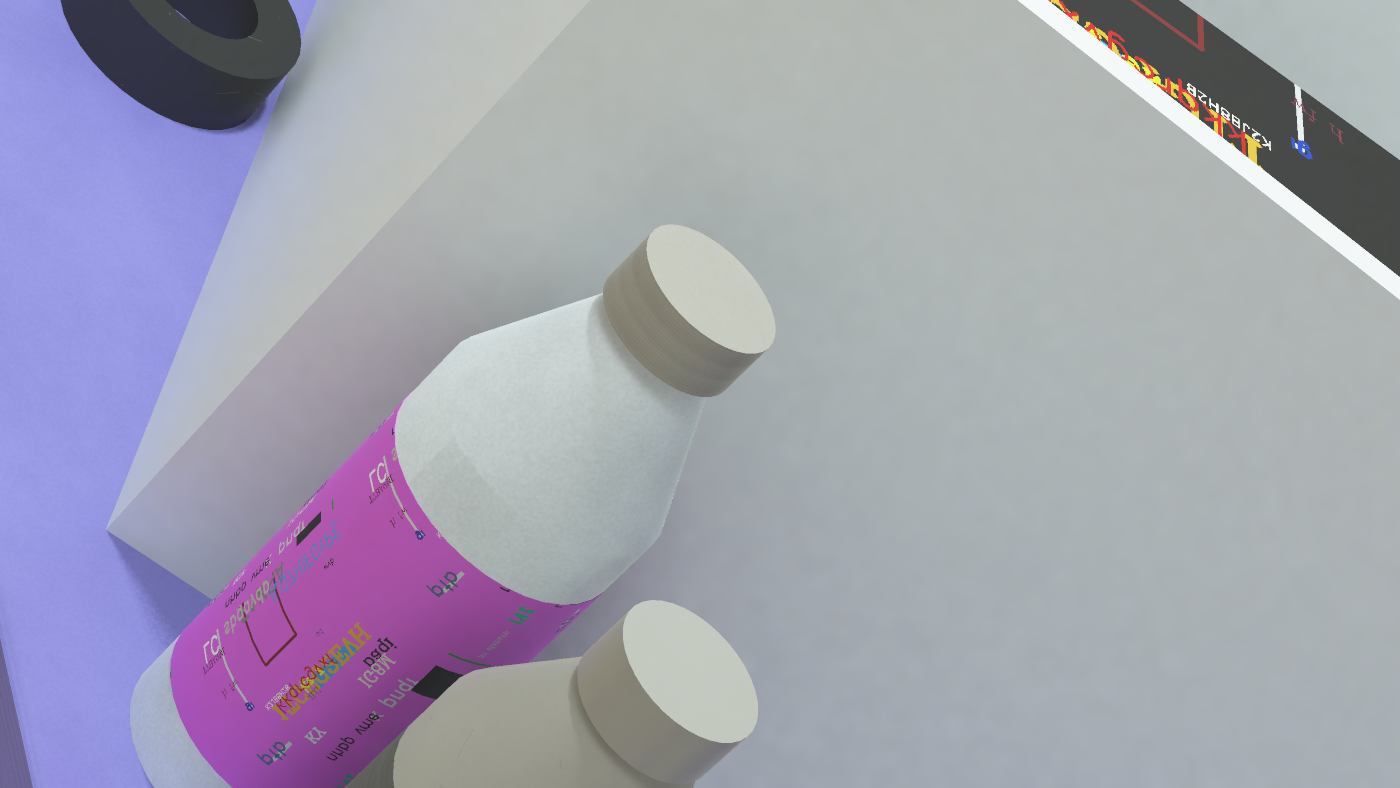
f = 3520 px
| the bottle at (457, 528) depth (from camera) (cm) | 64.7 |
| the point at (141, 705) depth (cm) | 70.2 |
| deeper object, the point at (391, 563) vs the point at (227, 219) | point at (227, 219) |
